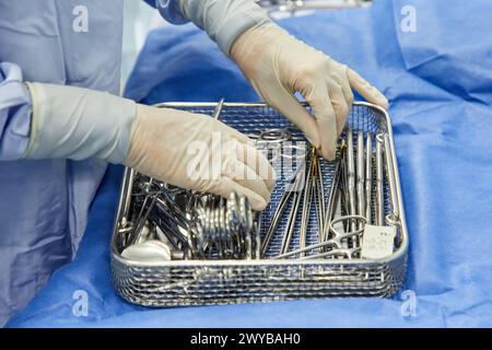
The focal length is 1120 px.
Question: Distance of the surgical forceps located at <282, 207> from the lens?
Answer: 103cm

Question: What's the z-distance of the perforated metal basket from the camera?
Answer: 90cm

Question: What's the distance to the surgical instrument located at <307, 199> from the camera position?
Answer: 104cm

